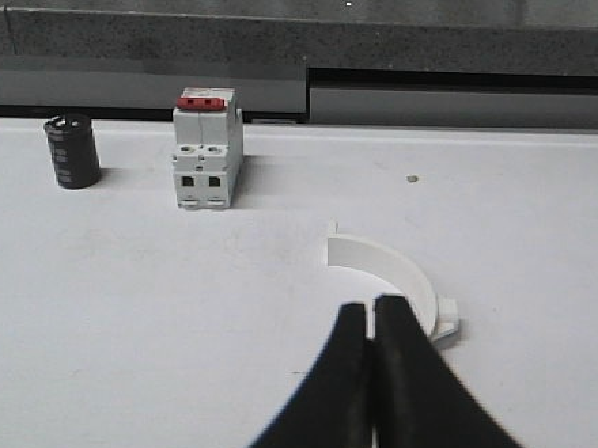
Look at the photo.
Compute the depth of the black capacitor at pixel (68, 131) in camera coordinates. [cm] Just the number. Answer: 45.4
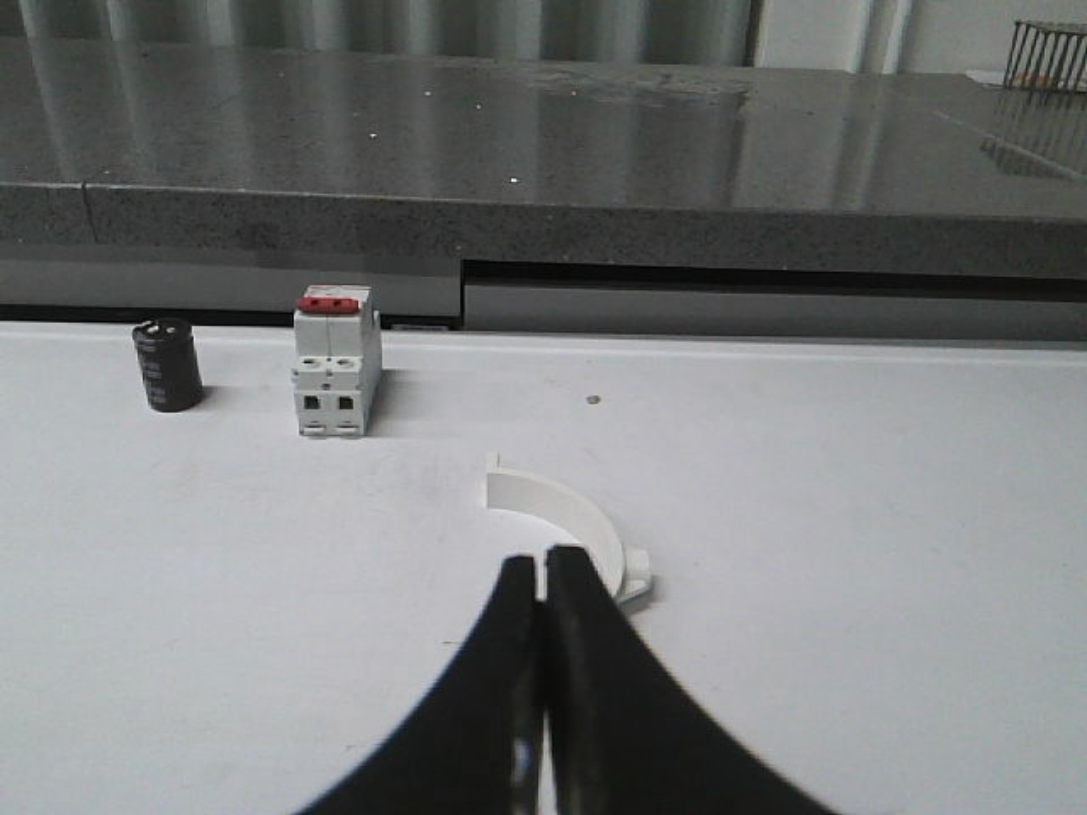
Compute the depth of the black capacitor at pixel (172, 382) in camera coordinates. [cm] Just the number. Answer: 46.5
